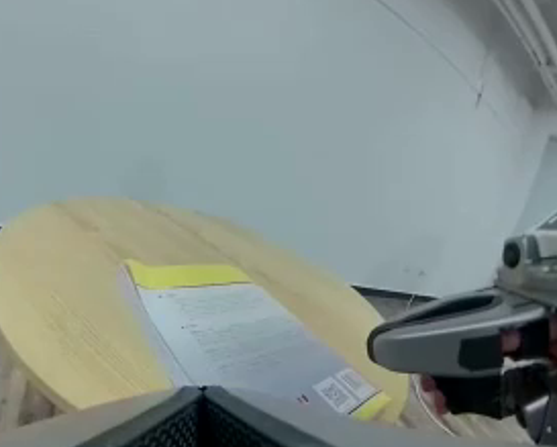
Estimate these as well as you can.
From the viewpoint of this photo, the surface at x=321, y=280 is 57.9cm away.
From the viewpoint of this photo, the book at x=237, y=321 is 30.1cm away.
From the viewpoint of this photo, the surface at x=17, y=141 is 120.1cm away.
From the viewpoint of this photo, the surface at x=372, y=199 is 249.2cm away.
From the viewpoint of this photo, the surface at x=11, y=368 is 70.5cm away.
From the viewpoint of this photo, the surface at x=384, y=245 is 278.3cm away.
